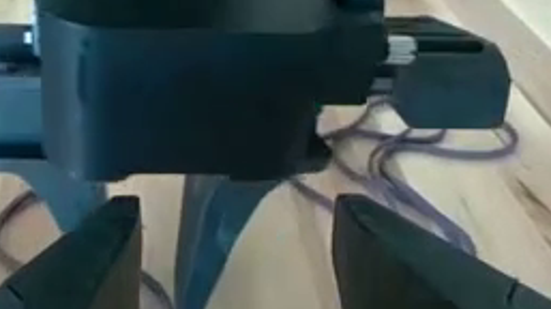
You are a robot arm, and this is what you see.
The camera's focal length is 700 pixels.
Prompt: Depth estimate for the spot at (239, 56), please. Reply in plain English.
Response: I'd say 11.0 cm.

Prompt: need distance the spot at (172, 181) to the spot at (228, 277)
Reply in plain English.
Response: Estimated: 5.2 cm.

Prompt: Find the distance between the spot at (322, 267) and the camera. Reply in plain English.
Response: 25.5 cm.

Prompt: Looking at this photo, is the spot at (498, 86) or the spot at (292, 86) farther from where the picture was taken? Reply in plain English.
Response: It would be the spot at (498, 86).

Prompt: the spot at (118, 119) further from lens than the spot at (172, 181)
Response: No

